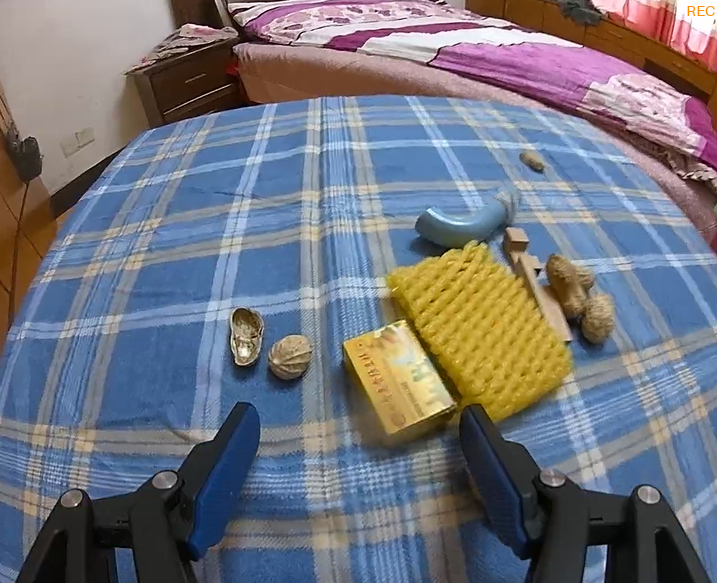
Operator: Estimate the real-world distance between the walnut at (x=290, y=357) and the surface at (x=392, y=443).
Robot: Straight line: 51 mm.
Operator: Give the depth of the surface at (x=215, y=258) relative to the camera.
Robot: Close to 188 mm.
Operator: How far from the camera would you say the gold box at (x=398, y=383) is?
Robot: 119 mm.
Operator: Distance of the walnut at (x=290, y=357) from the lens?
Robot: 136 mm or so.
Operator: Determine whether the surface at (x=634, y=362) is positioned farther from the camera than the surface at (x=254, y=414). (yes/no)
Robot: yes
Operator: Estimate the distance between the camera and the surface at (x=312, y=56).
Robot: Depth: 1031 mm.
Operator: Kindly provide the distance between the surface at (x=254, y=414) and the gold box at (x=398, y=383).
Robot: It comes to 51 mm.
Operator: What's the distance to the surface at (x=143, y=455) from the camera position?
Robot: 115 mm.
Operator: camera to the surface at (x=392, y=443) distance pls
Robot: Depth: 120 mm.
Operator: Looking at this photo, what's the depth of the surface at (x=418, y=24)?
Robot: Maybe 1284 mm.
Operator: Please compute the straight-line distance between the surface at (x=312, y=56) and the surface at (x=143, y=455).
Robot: My estimate is 1278 mm.
